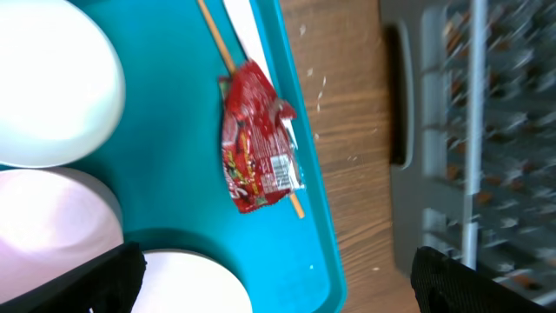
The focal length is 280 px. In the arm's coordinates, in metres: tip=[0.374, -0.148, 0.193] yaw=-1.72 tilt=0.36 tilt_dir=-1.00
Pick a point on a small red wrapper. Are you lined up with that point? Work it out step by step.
Small red wrapper: pixel (257, 153)
Going straight down, the gripper lands at: (226, 154)
Gap right in the image ≈ 0.026 m
Gap up in the image ≈ 0.001 m
Image right, in the arm's axes = (cos(yaw), sin(yaw)) = (cos(-1.72), sin(-1.72)) = (-0.149, -0.989)
Image up, in the arm's axes = (-sin(yaw), cos(yaw)) = (0.989, -0.149)
Move = gap right × image right + gap up × image up = 0.026 × (-0.149, -0.989) + 0.001 × (0.989, -0.149) = (-0.003, -0.026) m
Goal = tip + move = (0.374, -0.148) + (-0.003, -0.026) = (0.371, -0.174) m
Distance to move = √((-0.003)² + (-0.026)²) = 0.026 m
Lined up (within 0.02 m)? 0.026 ≥ 0.02, so no
